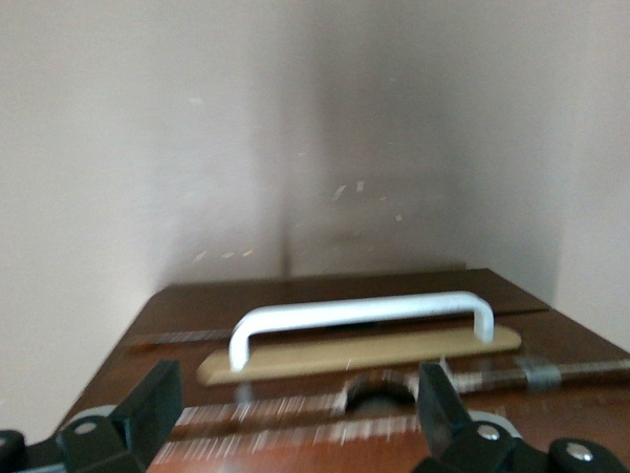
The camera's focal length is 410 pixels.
Operator: Find the real distance, not the image one, between pixel (381, 375) and the white bar handle at pixel (363, 310). Use centimeters. Number only.
Robot: 3.7
Operator: Which one is more distant from the lens: pixel (13, 456) or the white bar handle at pixel (363, 310)?
Robot: white bar handle at pixel (363, 310)
Operator: Compare the depth of pixel (156, 181) and pixel (381, 375); which is closer to the camera?
Robot: pixel (381, 375)
